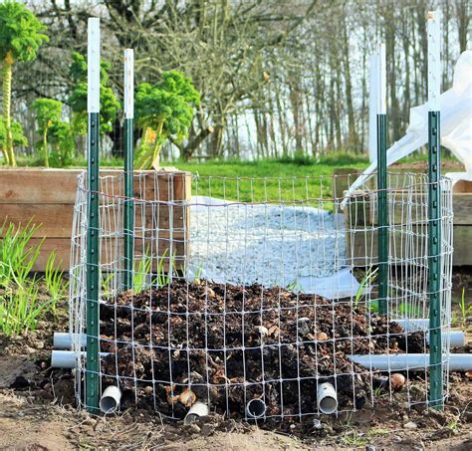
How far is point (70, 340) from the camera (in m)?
3.820
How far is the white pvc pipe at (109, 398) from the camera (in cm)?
315.0
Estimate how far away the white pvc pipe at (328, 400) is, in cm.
313.3
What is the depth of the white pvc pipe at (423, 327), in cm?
394.9
